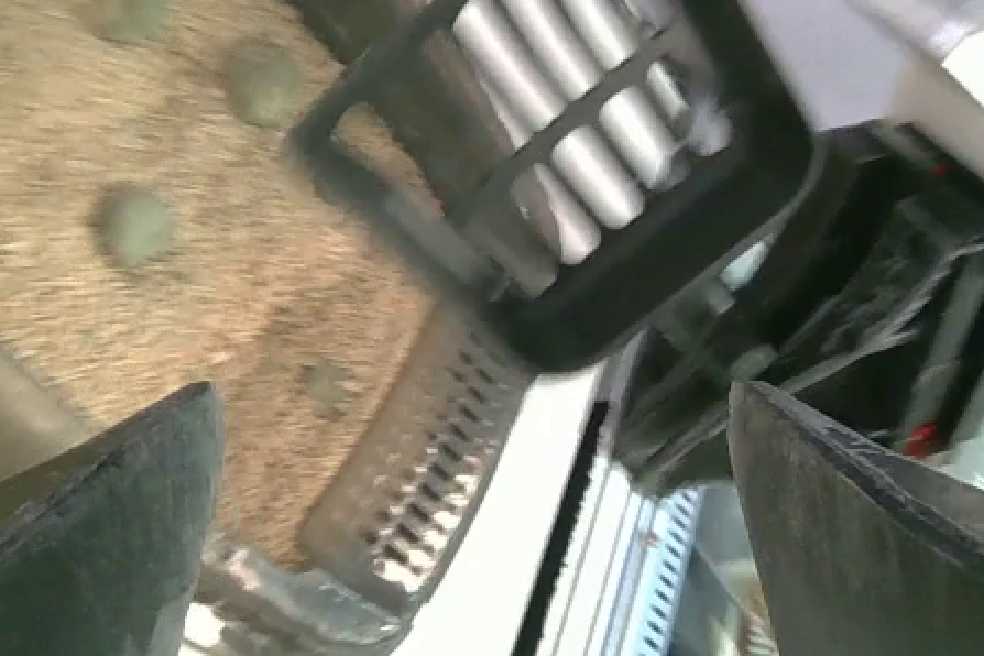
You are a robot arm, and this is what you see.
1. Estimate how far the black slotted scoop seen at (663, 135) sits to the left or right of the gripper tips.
right by 4.8 cm
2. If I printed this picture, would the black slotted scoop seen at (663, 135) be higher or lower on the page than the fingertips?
higher
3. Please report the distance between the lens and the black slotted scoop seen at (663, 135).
21.8 cm
